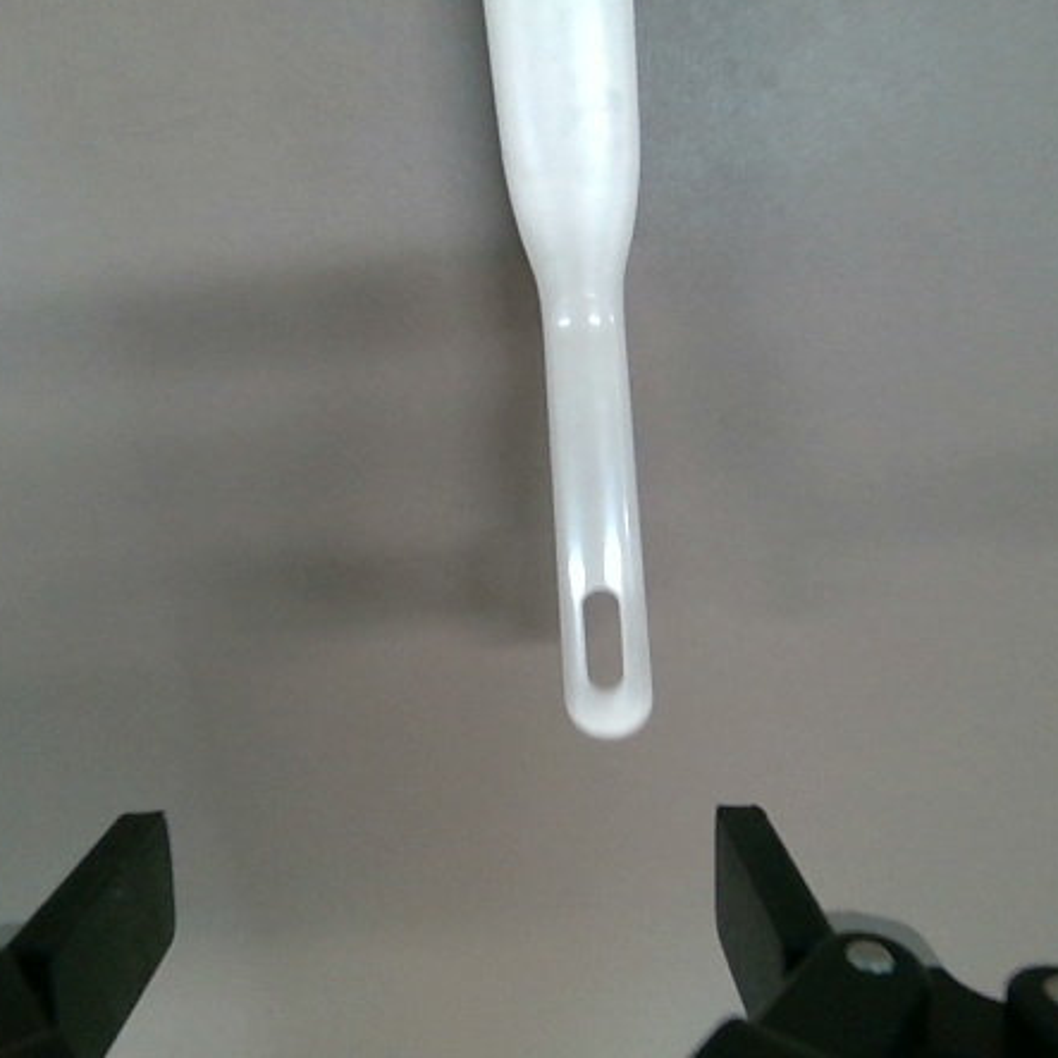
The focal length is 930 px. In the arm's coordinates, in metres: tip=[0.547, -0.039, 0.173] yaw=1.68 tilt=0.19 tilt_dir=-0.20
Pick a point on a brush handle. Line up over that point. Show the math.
Brush handle: at (595, 392)
Spot straight below the gripper: (496, 517)
Error right in the picture ≈ 0.033 m
Error up in the picture ≈ 0.053 m
Picture right, in the arm's axes = (cos(yaw), sin(yaw)) = (cos(1.68), sin(1.68)) = (-0.109, 0.994)
Picture up, in the arm's axes = (-sin(yaw), cos(yaw)) = (-0.994, -0.109)
Move = error right · picture right + error up · picture up = 0.033 · (-0.109, 0.994) + 0.053 · (-0.994, -0.109) = (-0.056, 0.027) m
Target = tip + move = (0.547, -0.039) + (-0.056, 0.027) = (0.491, -0.012) m
Length of the move = √((-0.056)² + 0.027²) = 0.062 m
Already lined up (within 0.02 m)? 0.062 ≥ 0.02, so no
